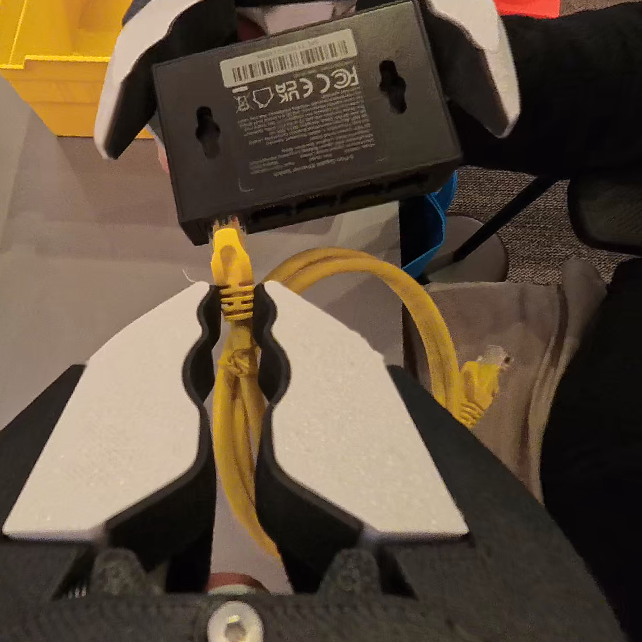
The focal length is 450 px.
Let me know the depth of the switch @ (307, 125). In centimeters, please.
13.5 cm
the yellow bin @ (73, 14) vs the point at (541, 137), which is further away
The yellow bin @ (73, 14)
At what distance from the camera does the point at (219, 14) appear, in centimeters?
16.0 cm
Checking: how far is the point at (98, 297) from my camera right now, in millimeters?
358 mm
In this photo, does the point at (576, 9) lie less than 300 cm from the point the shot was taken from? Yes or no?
Yes
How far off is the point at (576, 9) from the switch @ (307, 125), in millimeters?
1784 mm
